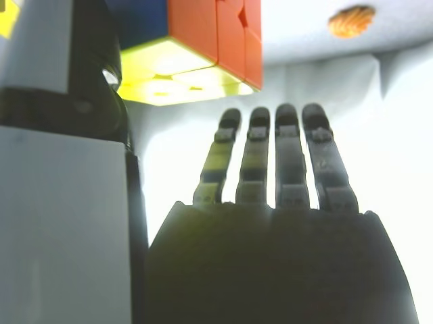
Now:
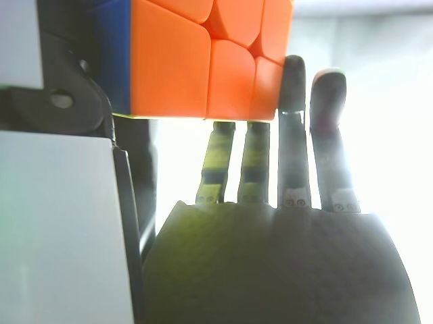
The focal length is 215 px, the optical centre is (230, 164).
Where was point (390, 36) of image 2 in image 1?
[331, 79]
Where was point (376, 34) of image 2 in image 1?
[320, 78]
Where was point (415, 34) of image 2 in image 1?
[351, 76]
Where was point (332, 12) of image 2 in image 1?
[280, 61]
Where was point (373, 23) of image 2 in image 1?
[316, 69]
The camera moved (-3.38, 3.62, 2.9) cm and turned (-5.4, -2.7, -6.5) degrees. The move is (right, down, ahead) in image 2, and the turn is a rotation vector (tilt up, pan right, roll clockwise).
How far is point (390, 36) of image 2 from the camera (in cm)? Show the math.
Same point in image 1: (331, 79)
Lens distortion: too large to triangulate
Depth by eye: about 30.6 cm
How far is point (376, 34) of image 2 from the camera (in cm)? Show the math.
Same point in image 1: (320, 78)
Lens distortion: too large to triangulate
Depth by eye: about 31.4 cm
